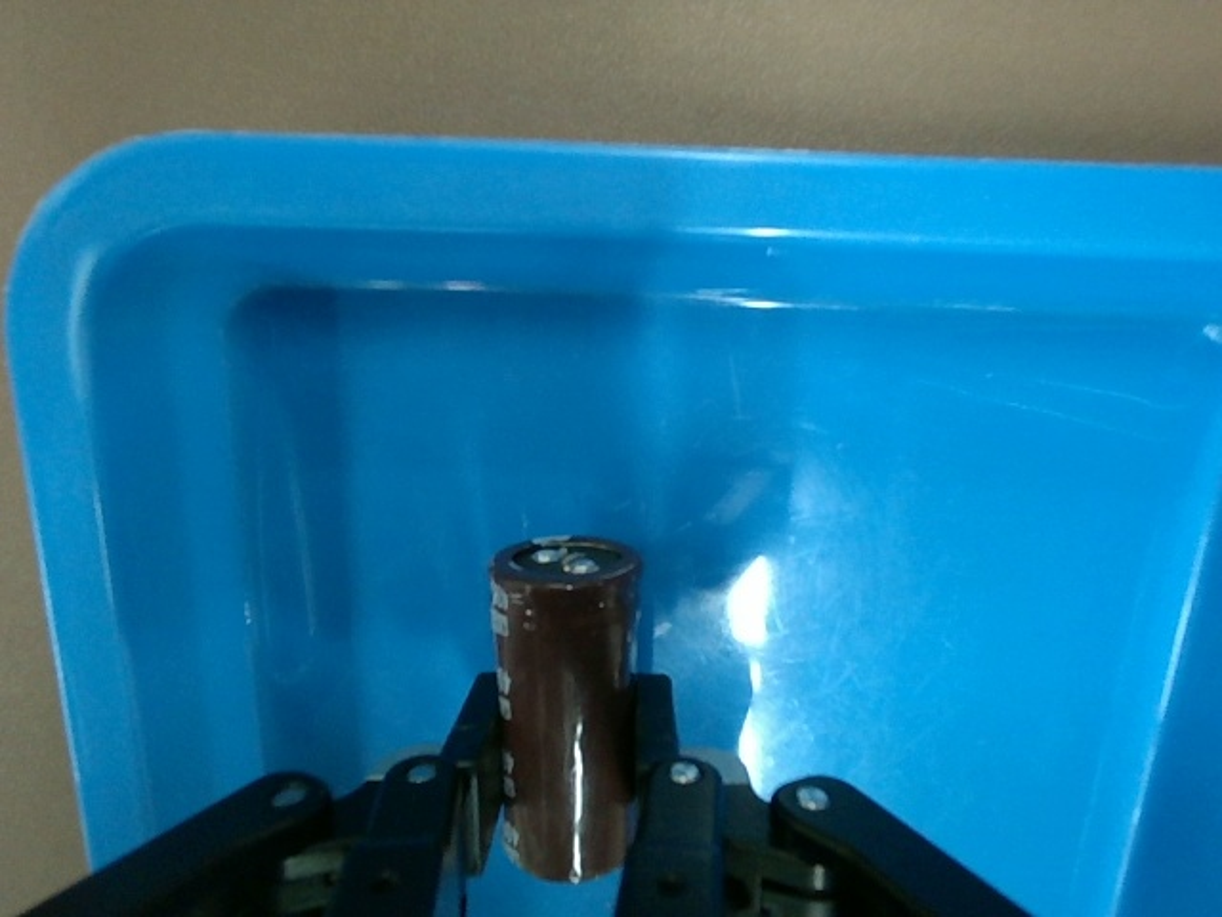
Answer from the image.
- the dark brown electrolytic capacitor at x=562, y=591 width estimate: 1.0 inches
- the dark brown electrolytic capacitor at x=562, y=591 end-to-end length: 2.5 inches
